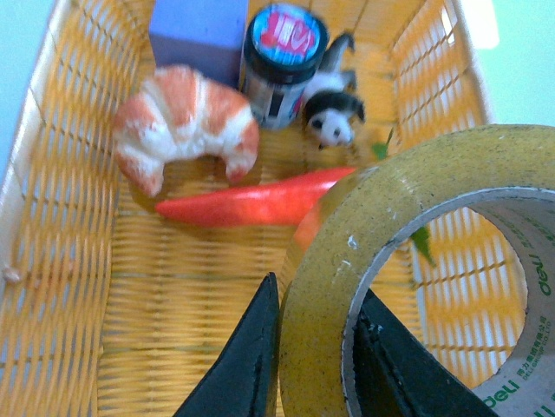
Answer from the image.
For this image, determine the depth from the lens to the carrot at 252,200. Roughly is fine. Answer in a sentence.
The carrot at 252,200 has a depth from the camera of 24 centimetres.
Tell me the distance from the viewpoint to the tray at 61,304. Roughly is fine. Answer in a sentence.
The camera is separated from the tray at 61,304 by 20 centimetres.
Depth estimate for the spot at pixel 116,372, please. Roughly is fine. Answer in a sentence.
The spot at pixel 116,372 appears at a camera distance of 22 centimetres.
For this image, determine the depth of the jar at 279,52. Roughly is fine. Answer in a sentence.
From the lens, the jar at 279,52 is about 21 centimetres away.
